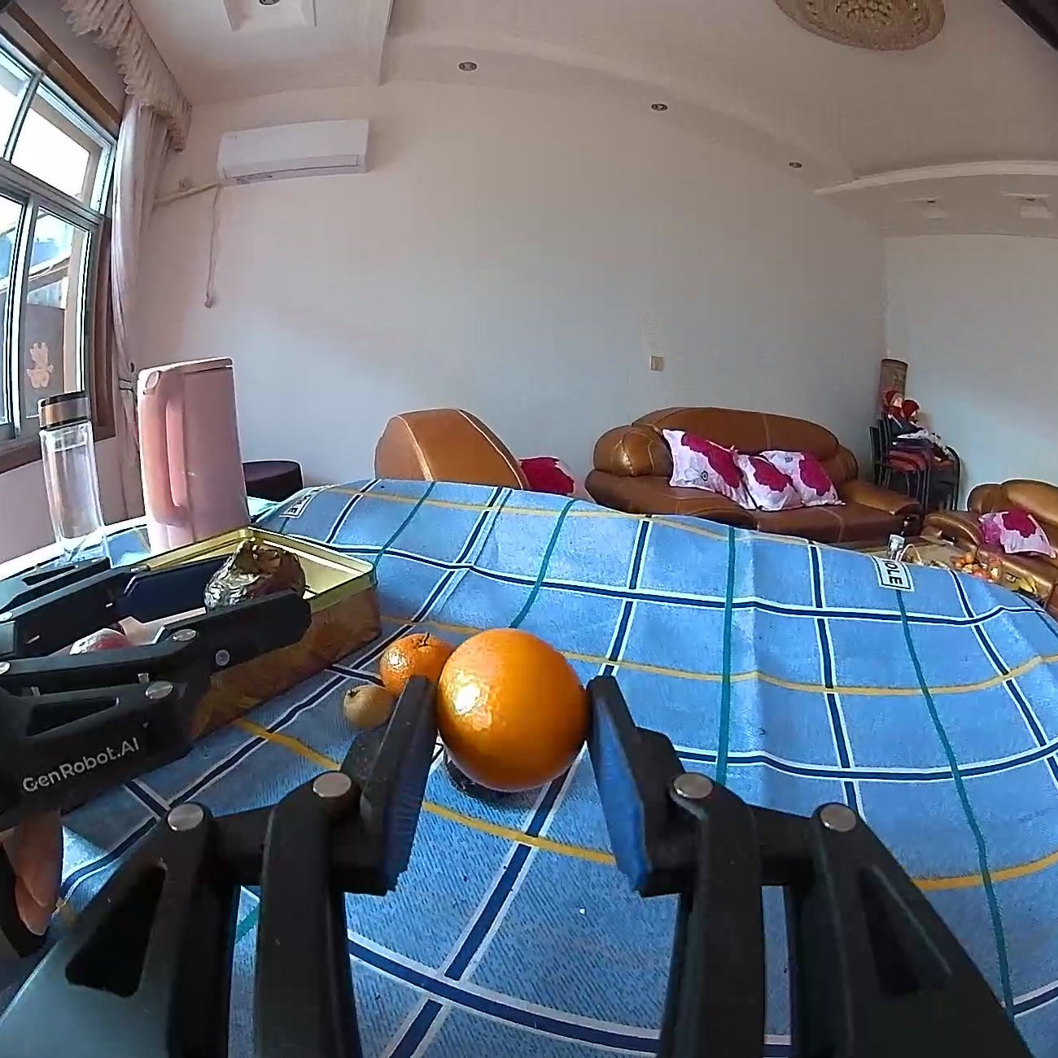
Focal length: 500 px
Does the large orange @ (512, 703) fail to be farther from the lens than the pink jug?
yes
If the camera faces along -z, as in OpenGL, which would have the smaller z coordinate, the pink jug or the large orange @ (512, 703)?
the pink jug
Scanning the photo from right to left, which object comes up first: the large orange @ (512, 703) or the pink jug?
the large orange
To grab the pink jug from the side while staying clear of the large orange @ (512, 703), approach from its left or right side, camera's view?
left
